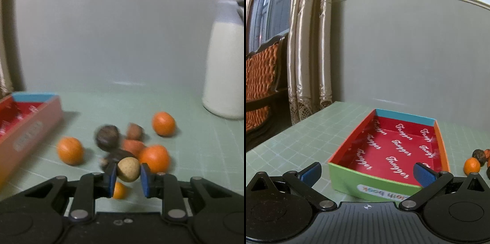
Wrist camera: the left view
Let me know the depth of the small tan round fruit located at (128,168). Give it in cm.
Its depth is about 13 centimeters.

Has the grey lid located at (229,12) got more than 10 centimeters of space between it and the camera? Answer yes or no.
yes

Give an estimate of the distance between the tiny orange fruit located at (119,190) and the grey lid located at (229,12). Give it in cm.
~37 centimeters

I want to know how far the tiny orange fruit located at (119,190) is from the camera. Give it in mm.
169 millimeters.

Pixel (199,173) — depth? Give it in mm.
It's roughly 196 millimeters from the lens.

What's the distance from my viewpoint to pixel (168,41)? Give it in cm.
Its depth is about 40 centimeters.

